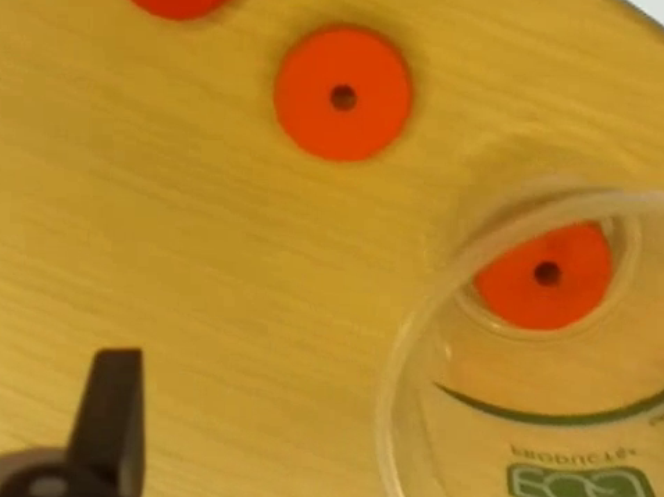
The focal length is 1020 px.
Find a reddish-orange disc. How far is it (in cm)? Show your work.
Location: (541, 283)
Opposite edges: (490, 310), (610, 255)
Span in pixels = sqrt((610 - 490)^2 + (310 - 255)^2) = 132 px
Real span: about 3.5 cm
Distance = focal length * real span / span in pixels = 1020 * 3.5 / 132 = 27.0 cm
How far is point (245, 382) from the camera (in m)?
0.320
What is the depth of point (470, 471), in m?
0.232
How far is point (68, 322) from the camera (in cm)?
32.0
